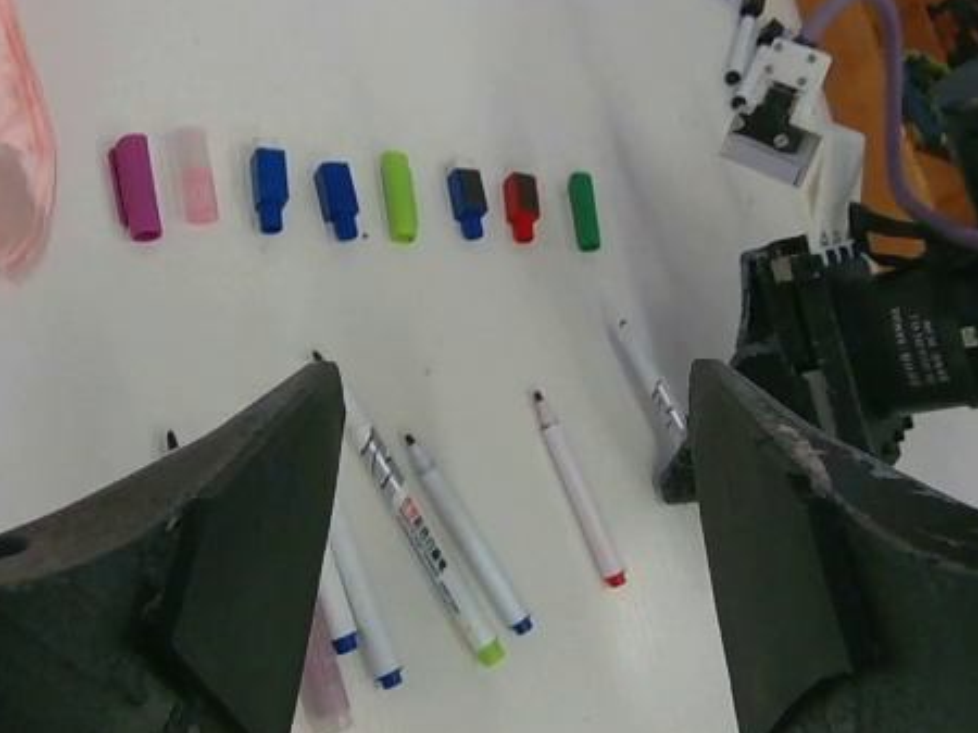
the stubby blue cap located at (335,190) fingertip range ... 22.9 cm
forward gap from the gripper tips along the gripper's axis to the green cap located at (398,194) ... 18.5 cm
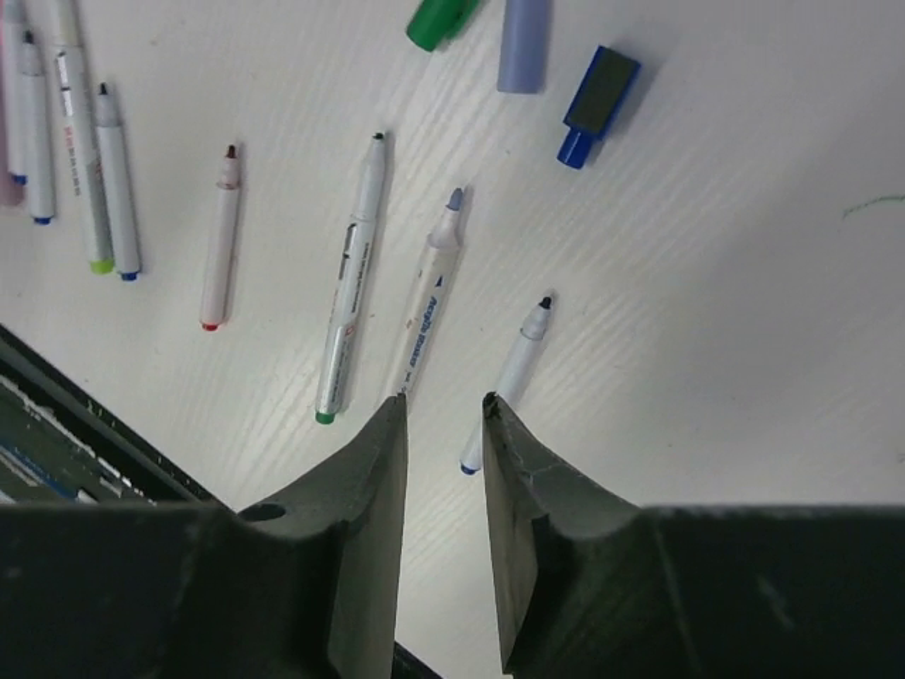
the stubby blue pen cap located at (611,77) fingertip range ... 10.1 cm
forward gap from the gripper tips along the gripper's axis to the white pen located at (359,234) ... 7.9 cm
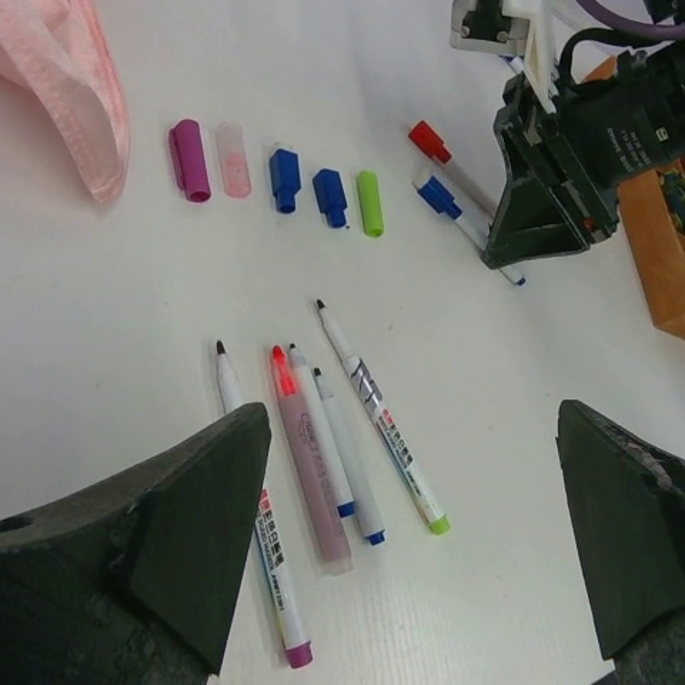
the blue cap located at (327,181) fingertip range ... 20.9 cm
forward gap from the gripper tips along the gripper's axis to the red cap located at (421,134) ... 29.2 cm
